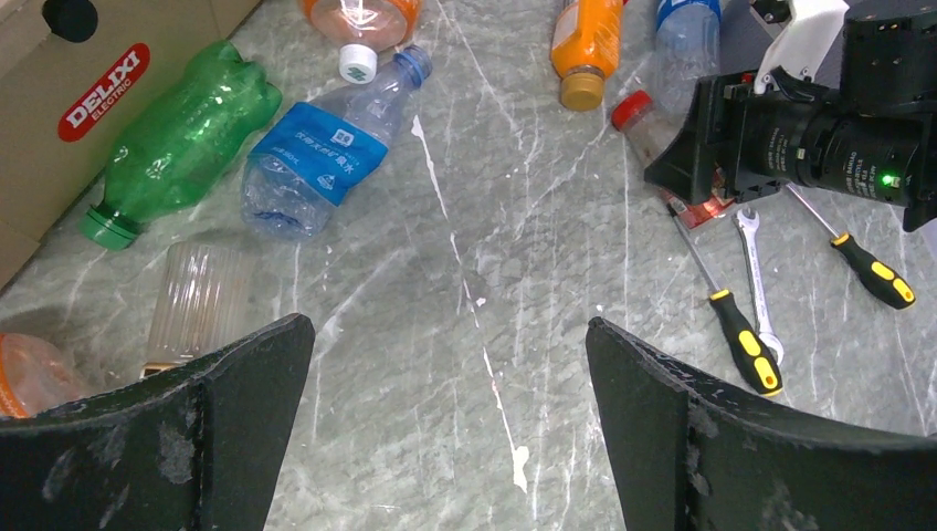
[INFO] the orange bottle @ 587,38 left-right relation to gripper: Right
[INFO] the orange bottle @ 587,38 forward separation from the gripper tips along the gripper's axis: 14.5 inches
